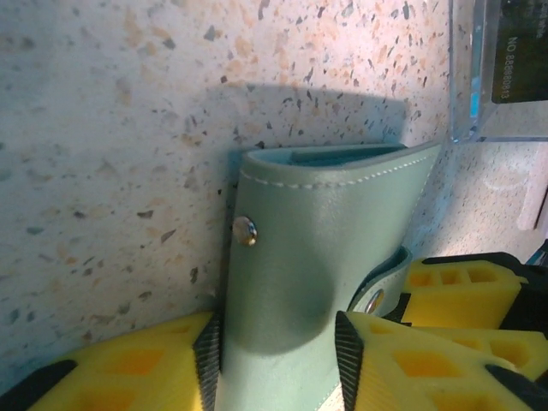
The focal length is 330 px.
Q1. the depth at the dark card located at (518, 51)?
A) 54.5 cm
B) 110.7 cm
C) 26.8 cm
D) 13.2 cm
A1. D)

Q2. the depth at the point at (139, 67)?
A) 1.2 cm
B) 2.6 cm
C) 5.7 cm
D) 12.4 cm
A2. C)

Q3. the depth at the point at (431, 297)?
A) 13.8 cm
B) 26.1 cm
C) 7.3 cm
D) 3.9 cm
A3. A)

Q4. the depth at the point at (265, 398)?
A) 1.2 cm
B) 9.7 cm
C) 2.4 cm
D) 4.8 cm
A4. B)

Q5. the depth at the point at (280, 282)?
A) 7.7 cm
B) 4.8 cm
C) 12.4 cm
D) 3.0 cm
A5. A)

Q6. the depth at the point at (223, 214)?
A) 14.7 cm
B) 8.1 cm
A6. B)

